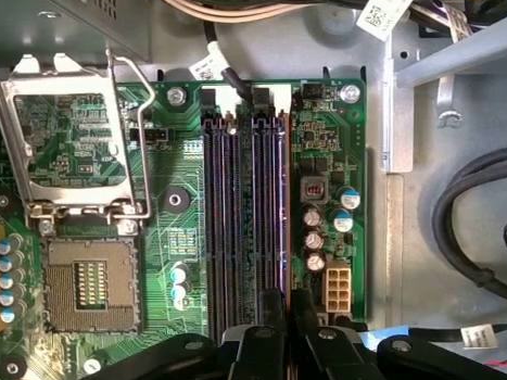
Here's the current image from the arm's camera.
Operator: Wider than 7 centimetres? I mean the CPU socket @ x=88, y=279. Reply YES or NO.
Robot: NO.
Operator: What's the camera's distance to the CPU socket @ x=88, y=279? [centimeters]
Robot: 18.5
